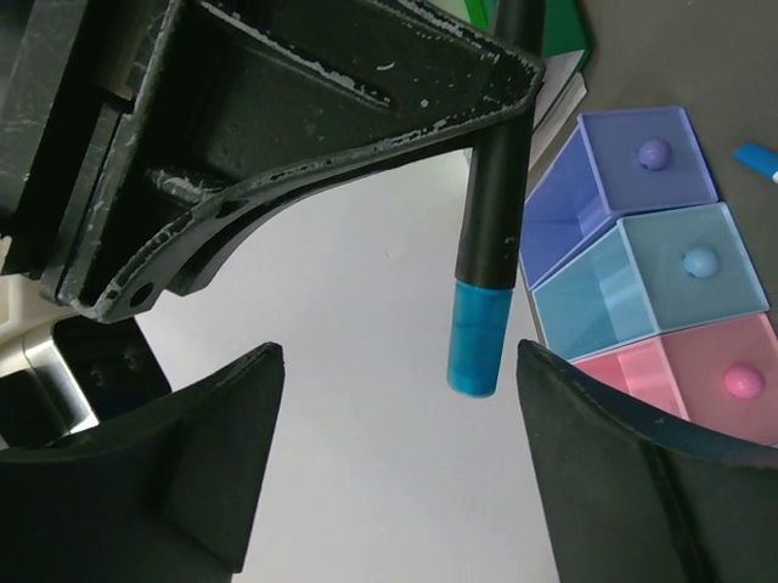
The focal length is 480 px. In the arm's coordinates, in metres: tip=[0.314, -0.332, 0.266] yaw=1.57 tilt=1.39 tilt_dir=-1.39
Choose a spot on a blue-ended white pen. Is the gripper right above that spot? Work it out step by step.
Blue-ended white pen: at (760, 158)
Where the gripper would land: (398, 353)
Gap right in the image ≈ -0.101 m, ignoring height (the point only appears right of the landing spot because of the viewpoint)
Gap up in the image ≈ -0.056 m, ignoring height (the point only appears above the landing spot because of the viewpoint)
Image right, in the arm's axes = (cos(yaw), sin(yaw)) = (cos(1.57), sin(1.57)) = (0.001, 1.000)
Image up, in the arm's axes = (-sin(yaw), cos(yaw)) = (-1.000, 0.001)
Move = gap right × image right + gap up × image up = -0.101 × (0.001, 1.000) + (-0.056) × (-1.000, 0.001) = (0.056, -0.101) m
Target = tip + move = (0.314, -0.332) + (0.056, -0.101) = (0.370, -0.433) m
Distance to move = √(0.056² + (-0.101)²) = 0.115 m
Lined up (within 0.02 m)? 0.115 ≥ 0.02, so no
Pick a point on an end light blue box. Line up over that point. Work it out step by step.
End light blue box: at (671, 270)
Where the gripper would land: (398, 353)
Gap right in the image ≈ -0.066 m, ignoring height (the point only appears right of the landing spot because of the viewpoint)
Gap up in the image ≈ -0.106 m, ignoring height (the point only appears above the landing spot because of the viewpoint)
Image right, in the arm's axes = (cos(yaw), sin(yaw)) = (cos(1.57), sin(1.57)) = (0.001, 1.000)
Image up, in the arm's axes = (-sin(yaw), cos(yaw)) = (-1.000, 0.001)
Move = gap right × image right + gap up × image up = -0.066 × (0.001, 1.000) + (-0.106) × (-1.000, 0.001) = (0.106, -0.066) m
Target = tip + move = (0.314, -0.332) + (0.106, -0.066) = (0.420, -0.398) m
Distance to move = √(0.106² + (-0.066)²) = 0.125 m
Lined up before moving (within 0.02 m)? 0.125 ≥ 0.02, so no
